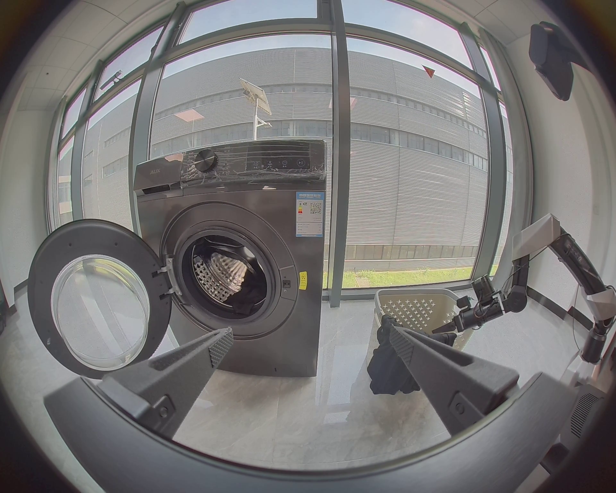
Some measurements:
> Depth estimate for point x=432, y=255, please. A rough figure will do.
1128 millimeters
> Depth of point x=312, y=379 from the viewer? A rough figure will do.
585 millimeters
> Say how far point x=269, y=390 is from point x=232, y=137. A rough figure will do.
1352 millimeters
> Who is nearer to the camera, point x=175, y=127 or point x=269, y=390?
point x=269, y=390
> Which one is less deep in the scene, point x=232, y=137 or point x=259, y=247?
point x=259, y=247
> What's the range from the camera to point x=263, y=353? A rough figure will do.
532 millimeters
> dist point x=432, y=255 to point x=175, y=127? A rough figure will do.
2157 millimeters
